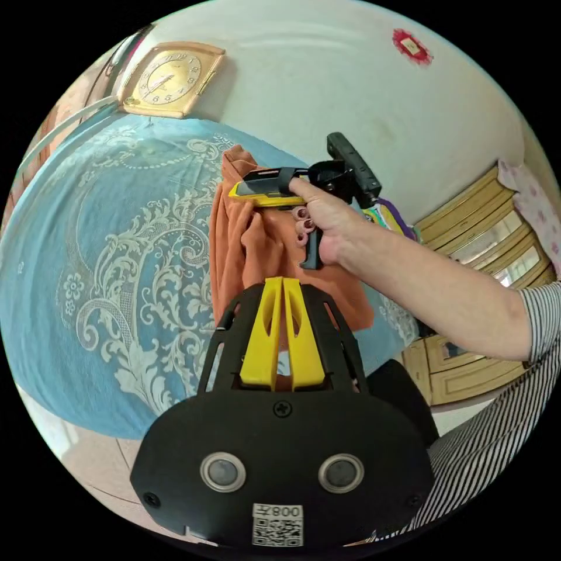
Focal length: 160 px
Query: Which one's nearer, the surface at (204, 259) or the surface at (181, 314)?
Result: the surface at (181, 314)
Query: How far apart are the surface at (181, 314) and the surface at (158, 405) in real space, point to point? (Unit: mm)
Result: 149 millimetres
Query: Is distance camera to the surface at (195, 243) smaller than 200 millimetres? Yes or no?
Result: no
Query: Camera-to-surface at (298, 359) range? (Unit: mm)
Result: 70 millimetres
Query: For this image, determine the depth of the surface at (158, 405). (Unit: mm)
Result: 153 millimetres
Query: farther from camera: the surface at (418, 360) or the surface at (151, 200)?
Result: the surface at (418, 360)
